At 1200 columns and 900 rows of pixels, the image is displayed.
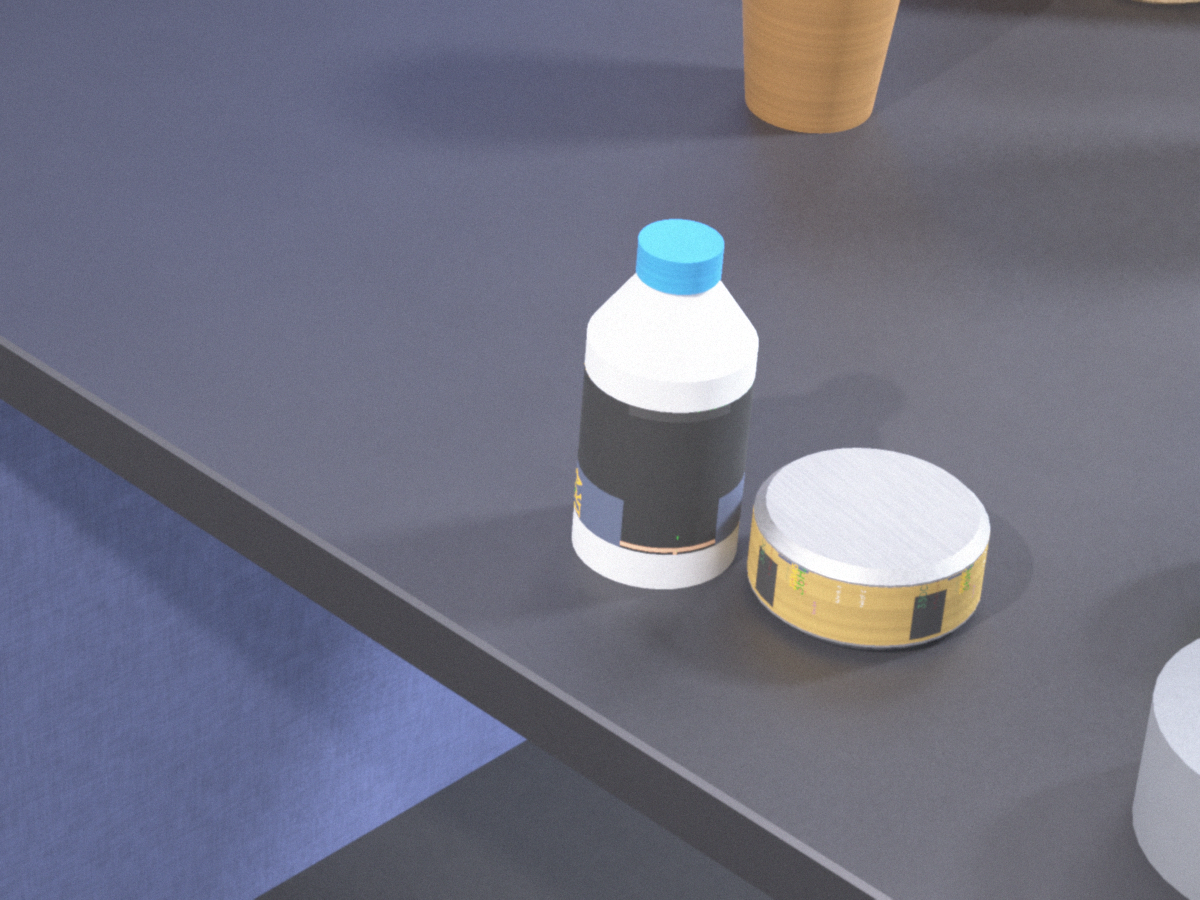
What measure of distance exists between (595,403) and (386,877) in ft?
3.188

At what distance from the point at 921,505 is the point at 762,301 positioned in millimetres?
203

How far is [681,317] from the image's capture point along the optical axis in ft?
4.303

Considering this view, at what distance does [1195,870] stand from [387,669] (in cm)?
105.7

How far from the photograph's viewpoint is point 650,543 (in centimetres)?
134.9

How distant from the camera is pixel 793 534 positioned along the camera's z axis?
1332 mm

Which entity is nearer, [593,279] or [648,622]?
[648,622]

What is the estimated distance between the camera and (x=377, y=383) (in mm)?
1462

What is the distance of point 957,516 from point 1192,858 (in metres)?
0.177

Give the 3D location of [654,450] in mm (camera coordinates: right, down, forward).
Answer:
(19, 0, 1327)

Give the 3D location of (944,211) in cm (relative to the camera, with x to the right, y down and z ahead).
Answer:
(14.7, -10.2, 160.5)

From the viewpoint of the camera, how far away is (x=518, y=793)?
7.654 ft

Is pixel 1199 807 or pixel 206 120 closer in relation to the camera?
pixel 1199 807

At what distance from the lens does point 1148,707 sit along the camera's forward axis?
51.96 inches

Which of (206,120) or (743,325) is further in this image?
(206,120)

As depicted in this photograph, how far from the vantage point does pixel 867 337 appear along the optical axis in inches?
59.65

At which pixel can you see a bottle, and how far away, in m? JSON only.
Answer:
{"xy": [665, 417], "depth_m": 1.319}

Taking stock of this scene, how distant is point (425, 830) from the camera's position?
7.536 ft
